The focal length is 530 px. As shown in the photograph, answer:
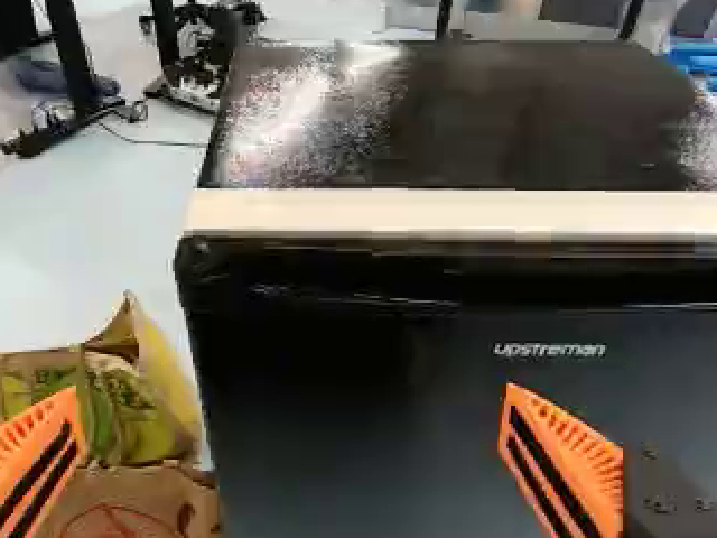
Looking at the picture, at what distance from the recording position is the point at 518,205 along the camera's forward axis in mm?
366

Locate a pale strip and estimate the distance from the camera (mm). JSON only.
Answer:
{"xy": [511, 218], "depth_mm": 353}

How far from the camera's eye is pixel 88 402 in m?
0.911

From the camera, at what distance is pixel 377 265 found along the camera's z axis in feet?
1.049

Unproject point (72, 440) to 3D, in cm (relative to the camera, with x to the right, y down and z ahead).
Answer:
(-9.7, 5.8, 17.0)

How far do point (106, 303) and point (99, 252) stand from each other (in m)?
0.249

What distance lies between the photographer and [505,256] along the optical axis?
0.328 metres

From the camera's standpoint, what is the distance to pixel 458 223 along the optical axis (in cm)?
34.5

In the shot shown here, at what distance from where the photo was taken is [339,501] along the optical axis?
0.467 metres

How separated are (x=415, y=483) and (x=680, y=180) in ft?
0.987

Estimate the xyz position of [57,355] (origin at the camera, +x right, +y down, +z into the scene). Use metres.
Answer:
(-0.524, 0.150, 0.869)

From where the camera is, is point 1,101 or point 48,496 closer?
point 48,496

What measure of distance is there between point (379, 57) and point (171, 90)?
82.29 inches

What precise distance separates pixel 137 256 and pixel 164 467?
3.293 feet

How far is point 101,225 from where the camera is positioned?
65.25 inches

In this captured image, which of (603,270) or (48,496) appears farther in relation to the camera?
(603,270)

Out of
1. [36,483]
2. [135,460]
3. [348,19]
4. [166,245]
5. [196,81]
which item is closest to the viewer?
[36,483]

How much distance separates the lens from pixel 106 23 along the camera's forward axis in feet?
11.054
